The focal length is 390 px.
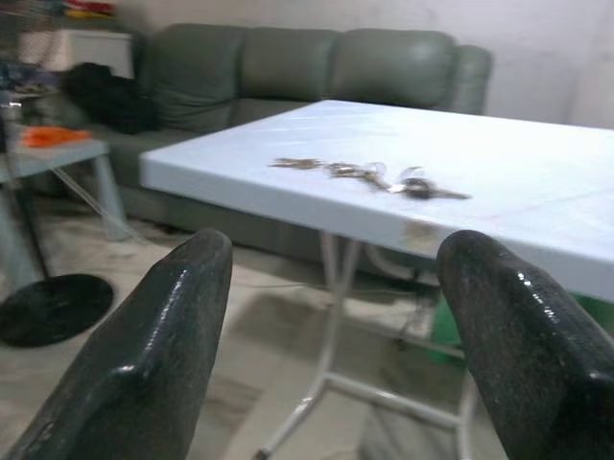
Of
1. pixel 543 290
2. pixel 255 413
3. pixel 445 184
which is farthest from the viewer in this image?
pixel 255 413

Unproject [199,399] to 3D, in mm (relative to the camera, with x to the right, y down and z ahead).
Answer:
(-21, 33, 75)

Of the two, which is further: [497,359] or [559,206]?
[559,206]

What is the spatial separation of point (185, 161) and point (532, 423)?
52.4 cm

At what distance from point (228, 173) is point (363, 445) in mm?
762

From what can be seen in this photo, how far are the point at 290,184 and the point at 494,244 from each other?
0.401m

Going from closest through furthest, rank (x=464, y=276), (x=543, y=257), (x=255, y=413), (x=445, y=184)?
(x=464, y=276) → (x=543, y=257) → (x=445, y=184) → (x=255, y=413)

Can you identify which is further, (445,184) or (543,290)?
(445,184)

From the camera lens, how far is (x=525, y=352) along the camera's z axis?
65 millimetres

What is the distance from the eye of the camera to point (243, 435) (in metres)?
0.934

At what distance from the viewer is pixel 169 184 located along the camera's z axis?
0.534 metres

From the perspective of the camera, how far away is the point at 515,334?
68 millimetres

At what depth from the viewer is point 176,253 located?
81 mm

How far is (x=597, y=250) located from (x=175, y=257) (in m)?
0.421

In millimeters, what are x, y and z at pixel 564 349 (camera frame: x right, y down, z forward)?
(38, 18, 58)

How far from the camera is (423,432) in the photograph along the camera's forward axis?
0.967 metres

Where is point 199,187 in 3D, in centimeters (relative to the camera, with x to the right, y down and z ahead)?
(-14.3, -5.2, 51.7)

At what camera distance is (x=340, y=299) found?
36.33 inches

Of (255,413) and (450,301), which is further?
(255,413)

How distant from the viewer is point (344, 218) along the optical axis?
44.9 centimetres

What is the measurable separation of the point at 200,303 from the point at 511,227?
0.403 meters

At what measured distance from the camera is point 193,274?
7.3 centimetres
